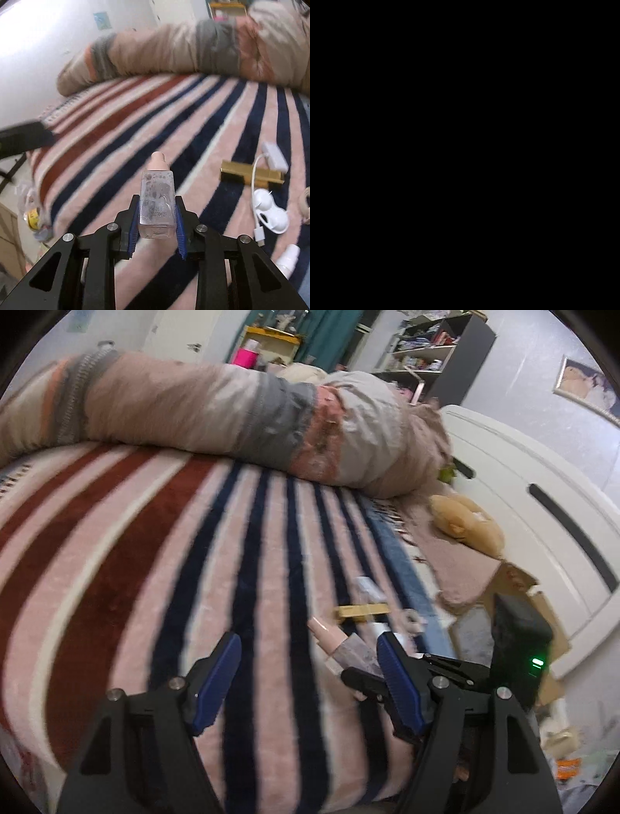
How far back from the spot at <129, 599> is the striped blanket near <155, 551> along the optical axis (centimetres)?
about 5.7cm
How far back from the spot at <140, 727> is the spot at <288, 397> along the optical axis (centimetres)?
about 39.1cm
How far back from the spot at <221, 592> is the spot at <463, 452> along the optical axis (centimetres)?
about 65.0cm
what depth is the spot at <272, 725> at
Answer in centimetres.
about 17.8cm
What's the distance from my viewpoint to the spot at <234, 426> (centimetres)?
about 43.4cm
